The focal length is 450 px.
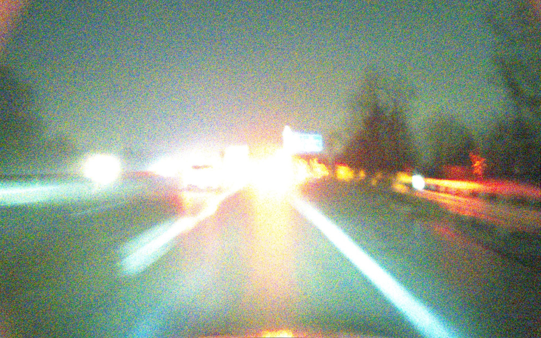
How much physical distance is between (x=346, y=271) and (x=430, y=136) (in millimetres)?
25248

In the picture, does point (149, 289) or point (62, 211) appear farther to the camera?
point (62, 211)

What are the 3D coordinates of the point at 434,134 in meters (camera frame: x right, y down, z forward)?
(10.60, -2.00, 30.30)

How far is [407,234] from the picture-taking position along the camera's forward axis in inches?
425

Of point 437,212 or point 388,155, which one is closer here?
point 437,212

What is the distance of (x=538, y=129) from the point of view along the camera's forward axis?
1890 cm

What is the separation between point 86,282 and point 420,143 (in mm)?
29146

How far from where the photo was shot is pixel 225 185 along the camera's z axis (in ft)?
87.9

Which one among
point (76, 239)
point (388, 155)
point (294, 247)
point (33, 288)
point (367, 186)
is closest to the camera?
point (33, 288)

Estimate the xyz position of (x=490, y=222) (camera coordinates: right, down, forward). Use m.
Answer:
(5.93, 1.47, 12.53)

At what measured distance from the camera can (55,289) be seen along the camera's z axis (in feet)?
18.5

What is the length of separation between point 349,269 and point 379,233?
13.4 ft

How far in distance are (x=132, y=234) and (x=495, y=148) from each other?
1653 cm

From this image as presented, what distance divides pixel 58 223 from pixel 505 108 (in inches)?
735

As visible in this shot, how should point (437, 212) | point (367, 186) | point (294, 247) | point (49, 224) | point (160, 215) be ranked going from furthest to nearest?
point (367, 186)
point (437, 212)
point (160, 215)
point (49, 224)
point (294, 247)

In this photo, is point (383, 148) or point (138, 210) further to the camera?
point (383, 148)

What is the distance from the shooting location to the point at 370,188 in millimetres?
32107

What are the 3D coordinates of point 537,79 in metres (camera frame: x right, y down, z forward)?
(10.16, -3.21, 17.59)

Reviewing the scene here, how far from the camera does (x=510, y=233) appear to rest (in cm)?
1059

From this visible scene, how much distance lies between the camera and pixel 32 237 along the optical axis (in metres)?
9.55

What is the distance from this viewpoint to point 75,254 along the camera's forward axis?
26.0 ft

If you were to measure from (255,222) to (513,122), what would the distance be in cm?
1361

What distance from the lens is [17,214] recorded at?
13.8 metres
